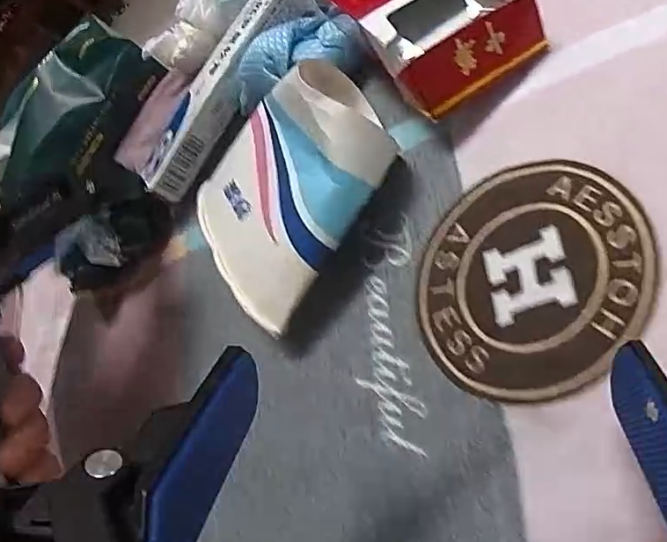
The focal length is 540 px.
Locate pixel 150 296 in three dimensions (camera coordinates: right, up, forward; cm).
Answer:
(-10.3, -1.6, 29.1)

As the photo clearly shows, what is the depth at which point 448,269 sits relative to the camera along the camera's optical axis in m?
0.183

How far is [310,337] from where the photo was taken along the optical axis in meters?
0.212

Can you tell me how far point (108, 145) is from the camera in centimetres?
35.3

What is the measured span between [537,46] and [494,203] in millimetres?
64

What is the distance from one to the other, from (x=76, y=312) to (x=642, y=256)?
1.088 feet

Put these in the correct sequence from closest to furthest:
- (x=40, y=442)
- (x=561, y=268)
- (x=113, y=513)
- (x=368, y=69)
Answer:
1. (x=113, y=513)
2. (x=561, y=268)
3. (x=40, y=442)
4. (x=368, y=69)

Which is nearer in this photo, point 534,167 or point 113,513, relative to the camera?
point 113,513

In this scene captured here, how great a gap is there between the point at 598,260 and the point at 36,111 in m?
0.368

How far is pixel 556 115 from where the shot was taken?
17.3 cm

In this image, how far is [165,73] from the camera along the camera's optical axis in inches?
14.13

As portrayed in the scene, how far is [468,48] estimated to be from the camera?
17.5 centimetres

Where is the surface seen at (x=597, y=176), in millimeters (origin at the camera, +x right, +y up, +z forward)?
(84, 30, 157)

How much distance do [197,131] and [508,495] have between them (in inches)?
8.92

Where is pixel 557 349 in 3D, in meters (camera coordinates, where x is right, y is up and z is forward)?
(0.065, -0.025, 0.150)

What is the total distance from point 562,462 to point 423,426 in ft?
0.156

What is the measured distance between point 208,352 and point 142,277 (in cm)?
8.3

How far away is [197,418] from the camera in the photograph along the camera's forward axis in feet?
0.319

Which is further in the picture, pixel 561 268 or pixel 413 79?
pixel 413 79

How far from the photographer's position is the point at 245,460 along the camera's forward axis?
0.701 feet

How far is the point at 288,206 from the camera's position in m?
0.194

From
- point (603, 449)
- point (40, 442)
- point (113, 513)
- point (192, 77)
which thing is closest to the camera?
point (113, 513)

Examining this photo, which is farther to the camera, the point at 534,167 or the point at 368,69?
the point at 368,69
